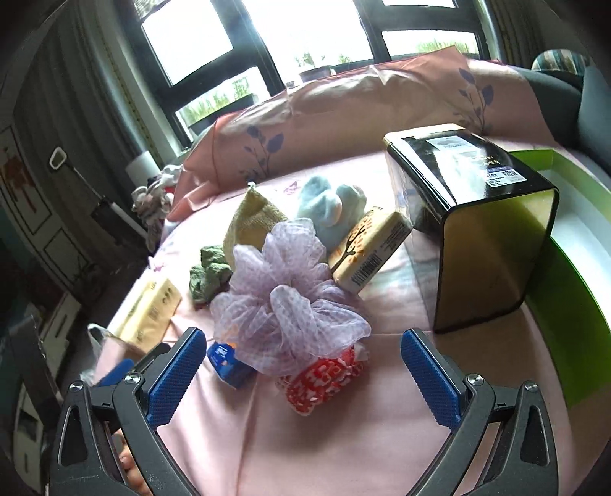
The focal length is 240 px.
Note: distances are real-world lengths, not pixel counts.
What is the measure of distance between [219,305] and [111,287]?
2.072 m

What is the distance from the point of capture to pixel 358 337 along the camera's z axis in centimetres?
13.4

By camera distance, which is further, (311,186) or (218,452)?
(311,186)

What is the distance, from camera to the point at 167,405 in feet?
0.211

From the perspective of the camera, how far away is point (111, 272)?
167.9 cm

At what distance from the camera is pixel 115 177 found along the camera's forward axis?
106.7 cm

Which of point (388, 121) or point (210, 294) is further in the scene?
point (388, 121)

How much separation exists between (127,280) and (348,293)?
6.140 feet

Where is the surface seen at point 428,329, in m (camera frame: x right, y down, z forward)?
(0.102, 0.056, 0.167)

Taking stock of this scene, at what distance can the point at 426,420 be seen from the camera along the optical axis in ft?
0.379

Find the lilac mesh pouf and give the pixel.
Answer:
[290, 301]

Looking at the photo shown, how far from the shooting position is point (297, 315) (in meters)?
0.138

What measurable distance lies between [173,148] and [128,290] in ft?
3.300

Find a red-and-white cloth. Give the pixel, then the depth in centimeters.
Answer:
[325, 380], 13.6 centimeters

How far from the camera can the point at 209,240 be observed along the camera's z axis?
1.380ft

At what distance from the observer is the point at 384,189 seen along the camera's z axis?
1.111 ft

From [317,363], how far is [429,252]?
10.1cm

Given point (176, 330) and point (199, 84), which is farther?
point (199, 84)

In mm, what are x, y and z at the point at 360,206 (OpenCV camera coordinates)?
(52, -50, 208)
